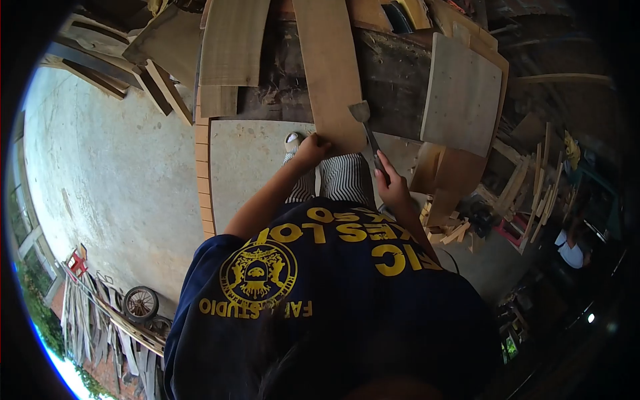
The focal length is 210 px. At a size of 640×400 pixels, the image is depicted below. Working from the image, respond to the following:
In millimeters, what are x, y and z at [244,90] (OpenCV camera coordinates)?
(-191, -271, 425)

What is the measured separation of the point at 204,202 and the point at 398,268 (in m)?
0.569

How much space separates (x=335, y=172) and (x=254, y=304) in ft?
2.107

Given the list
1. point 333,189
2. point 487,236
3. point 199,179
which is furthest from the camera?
point 487,236

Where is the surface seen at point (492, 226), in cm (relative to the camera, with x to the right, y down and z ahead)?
(180.5, 26.9, 160.3)

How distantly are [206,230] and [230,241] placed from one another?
0.382 m

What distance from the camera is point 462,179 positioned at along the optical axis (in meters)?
0.547

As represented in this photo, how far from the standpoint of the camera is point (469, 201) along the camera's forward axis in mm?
1345

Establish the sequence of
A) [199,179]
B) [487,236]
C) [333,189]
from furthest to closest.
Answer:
[487,236], [333,189], [199,179]

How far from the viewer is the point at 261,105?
454 millimetres

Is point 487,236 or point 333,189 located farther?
point 487,236

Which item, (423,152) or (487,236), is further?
(487,236)

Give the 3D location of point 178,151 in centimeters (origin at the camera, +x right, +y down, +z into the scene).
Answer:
(-103.3, -35.6, 117.7)

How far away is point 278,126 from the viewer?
1.174m

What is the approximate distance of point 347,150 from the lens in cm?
52.5

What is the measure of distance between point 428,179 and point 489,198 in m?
1.097

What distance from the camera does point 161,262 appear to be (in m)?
1.593

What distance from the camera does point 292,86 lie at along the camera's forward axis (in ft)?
1.450

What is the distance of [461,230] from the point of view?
1620mm

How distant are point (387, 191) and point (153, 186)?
5.781 feet

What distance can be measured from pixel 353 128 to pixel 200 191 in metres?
0.472

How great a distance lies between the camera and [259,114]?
0.465 metres
